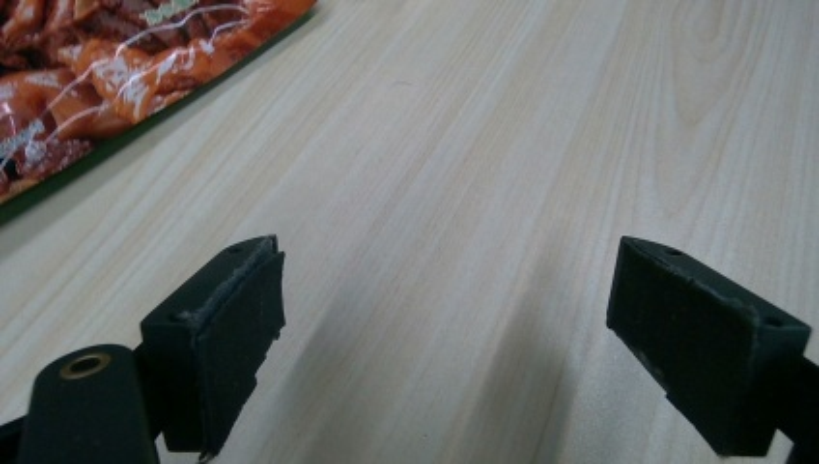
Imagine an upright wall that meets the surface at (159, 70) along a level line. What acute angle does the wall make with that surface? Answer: approximately 83 degrees
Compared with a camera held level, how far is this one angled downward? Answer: approximately 63 degrees
